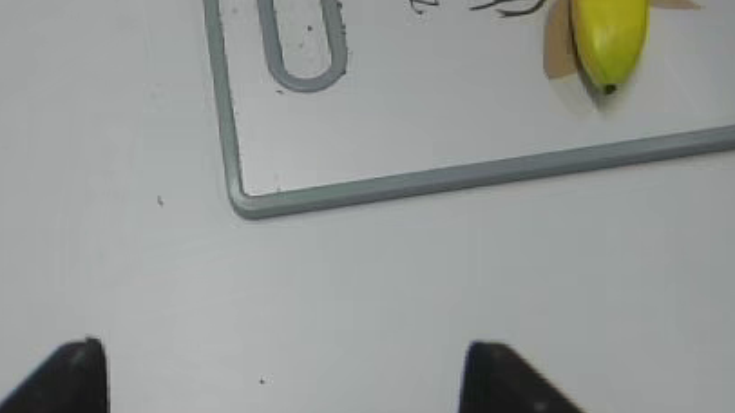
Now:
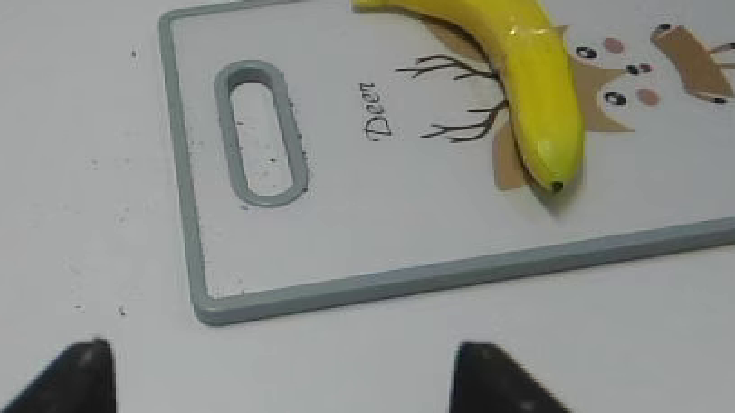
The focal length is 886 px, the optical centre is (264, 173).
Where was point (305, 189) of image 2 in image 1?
[343, 71]
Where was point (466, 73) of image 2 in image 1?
out of view
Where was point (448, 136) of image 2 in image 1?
[498, 9]
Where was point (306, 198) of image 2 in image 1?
[345, 82]
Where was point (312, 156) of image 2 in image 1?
[350, 31]
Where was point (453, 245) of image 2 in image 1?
[493, 142]
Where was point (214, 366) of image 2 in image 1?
[250, 265]
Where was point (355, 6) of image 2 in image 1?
out of view
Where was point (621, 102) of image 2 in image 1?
out of view
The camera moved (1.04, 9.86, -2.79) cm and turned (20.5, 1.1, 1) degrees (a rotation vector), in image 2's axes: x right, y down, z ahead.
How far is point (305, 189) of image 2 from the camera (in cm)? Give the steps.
In image 1: (343, 71)
Lens distortion: small
Corrected for the turn = (343, 71) rotated by (-20.5, -1.1, -1) degrees = (328, 391)
Parallax in y = 391 - 189 = 202 px
Pixels from centre = 391 - 173 = 218 px
Depth = (focal length * move down - pixels from centre * move ahead) / parallax = (886 * 9.86 - 218 * (-2.79)) / 202 = (8735.96 - (-608.22)) / 202 = 9344.18 / 202 = 46.3 cm
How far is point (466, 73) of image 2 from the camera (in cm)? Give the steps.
In image 1: out of view, so can't triangulate
Depth by eye ≈ 51.8 cm
